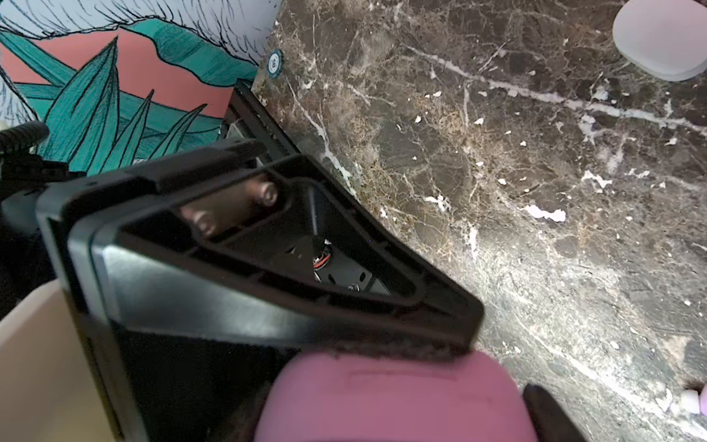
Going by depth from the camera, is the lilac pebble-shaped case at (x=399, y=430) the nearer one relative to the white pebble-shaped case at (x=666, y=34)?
yes
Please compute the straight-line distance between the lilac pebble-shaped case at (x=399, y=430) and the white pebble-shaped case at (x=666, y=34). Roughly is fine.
27 centimeters
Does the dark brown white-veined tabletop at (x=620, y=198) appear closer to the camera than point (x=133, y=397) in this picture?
no
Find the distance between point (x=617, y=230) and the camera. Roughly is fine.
25 centimeters
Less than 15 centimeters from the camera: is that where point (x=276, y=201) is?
yes
